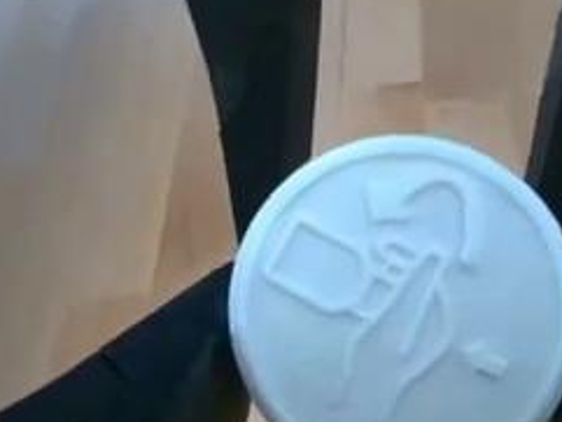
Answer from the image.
<question>nearer the camera? the spot at (166, 397) or the spot at (518, 152)</question>
<answer>spot at (166, 397)</answer>
<question>is the spot at (322, 29) nearer to camera compared to the spot at (306, 343)</question>
<answer>No.</answer>
<question>how about the spot at (474, 171), is it farther than 1.9 in from the camera</question>
<answer>Yes.</answer>
<question>What's the z-distance of the spot at (343, 117) from the camera, in inches?</question>
<answer>16.3</answer>
<question>Looking at this photo, what's the depth of the spot at (423, 304), in inches?</question>
<answer>3.3</answer>
